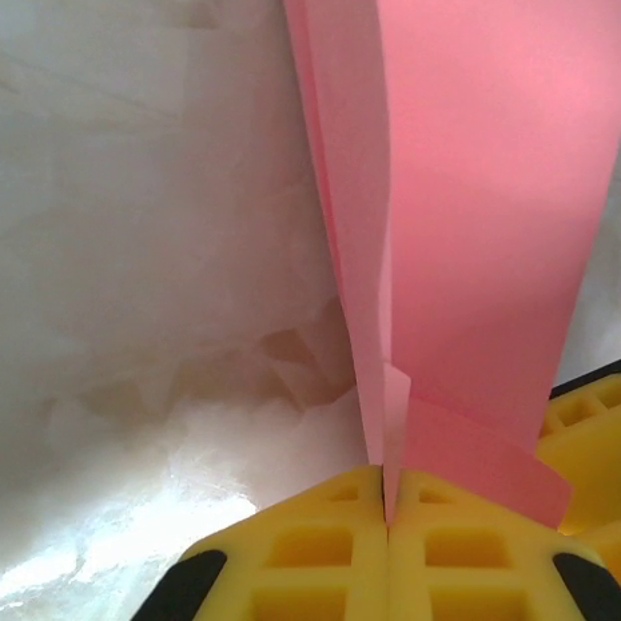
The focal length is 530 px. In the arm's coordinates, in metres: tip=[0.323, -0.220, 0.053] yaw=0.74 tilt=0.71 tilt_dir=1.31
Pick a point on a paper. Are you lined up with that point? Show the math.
Paper: pixel (488, 180)
Where the gripper would land if lowered vertically: (294, 436)
Offset right in the picture ≈ 0.057 m
Offset up in the picture ≈ 0.064 m
Picture right, in the arm's axes = (cos(yaw), sin(yaw)) = (cos(0.74), sin(0.74)) = (0.738, 0.674)
Picture up, in the arm's axes = (-sin(yaw), cos(yaw)) = (-0.674, 0.738)
Move = offset right * picture right + offset up * picture up = 0.057 * (0.738, 0.674) + 0.064 * (-0.674, 0.738) = (-0.001, 0.086) m
New position = tip + move = (0.323, -0.220) + (-0.001, 0.086) = (0.322, -0.134) m
Length of the move = sqrt((-0.001)^2 + 0.086^2) = 0.086 m
Lined up (within 0.02 m)? 0.086 >= 0.02, so no
